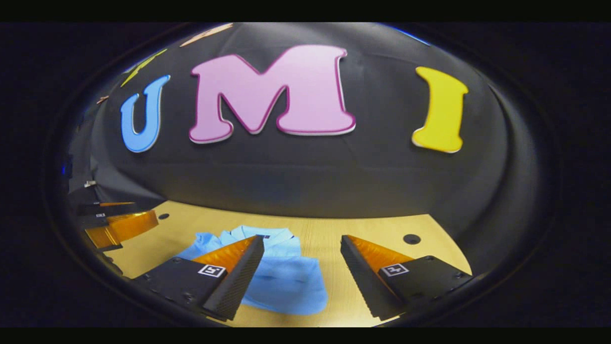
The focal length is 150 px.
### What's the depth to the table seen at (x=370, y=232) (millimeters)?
Approx. 380 mm.

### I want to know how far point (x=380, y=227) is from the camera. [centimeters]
Approx. 39.6 cm.

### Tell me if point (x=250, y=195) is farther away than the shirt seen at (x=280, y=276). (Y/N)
Y.

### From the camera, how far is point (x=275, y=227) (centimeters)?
Approx. 42.3 cm.

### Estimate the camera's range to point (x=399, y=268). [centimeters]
Approx. 5.8 cm.

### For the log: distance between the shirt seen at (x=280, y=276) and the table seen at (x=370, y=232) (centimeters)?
Approx. 28.9 cm.

